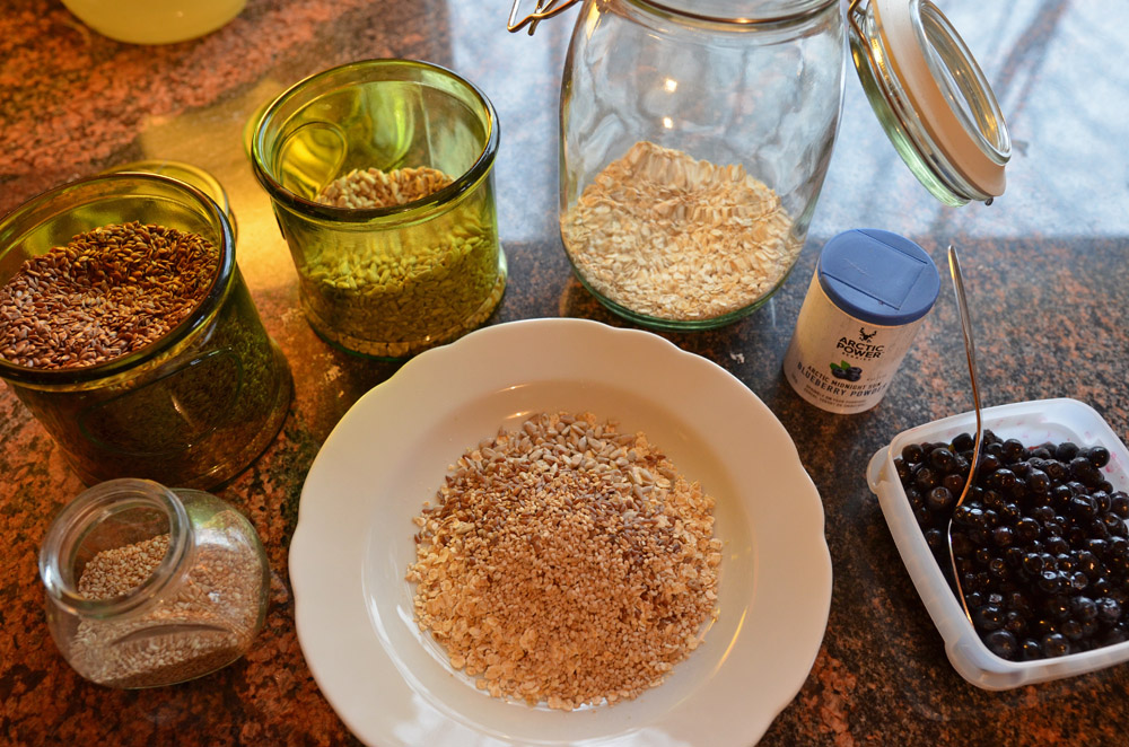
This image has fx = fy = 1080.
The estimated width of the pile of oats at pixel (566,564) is 12.5 cm.
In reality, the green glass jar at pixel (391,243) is 9.7 cm wide.
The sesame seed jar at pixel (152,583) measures 7.3 cm across.
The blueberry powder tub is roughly 4.8 cm across.
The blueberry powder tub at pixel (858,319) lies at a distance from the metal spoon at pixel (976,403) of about 5.6 cm.
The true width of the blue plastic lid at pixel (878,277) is 5.1 cm.
